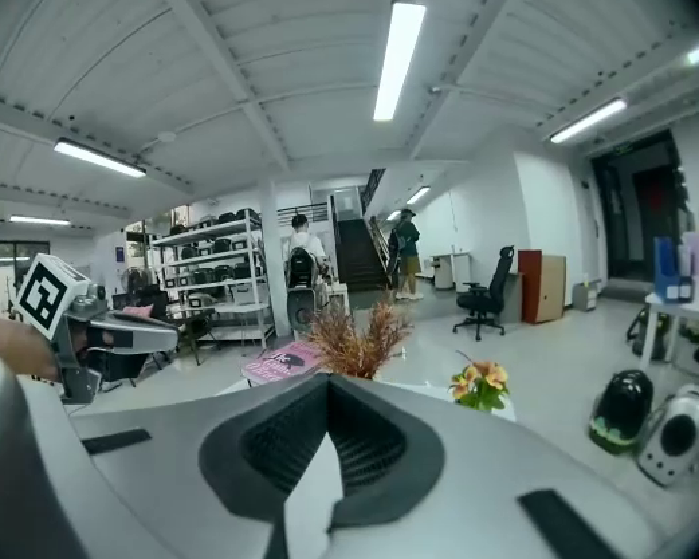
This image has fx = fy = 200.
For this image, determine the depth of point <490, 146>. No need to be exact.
2.4 m.
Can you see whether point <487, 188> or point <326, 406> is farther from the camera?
Point <487, 188>.
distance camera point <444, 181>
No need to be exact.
3.8 m.
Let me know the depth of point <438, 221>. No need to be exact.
4.3 m.
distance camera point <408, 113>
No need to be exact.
2.1 m.
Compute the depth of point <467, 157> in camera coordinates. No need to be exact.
3.0 m.
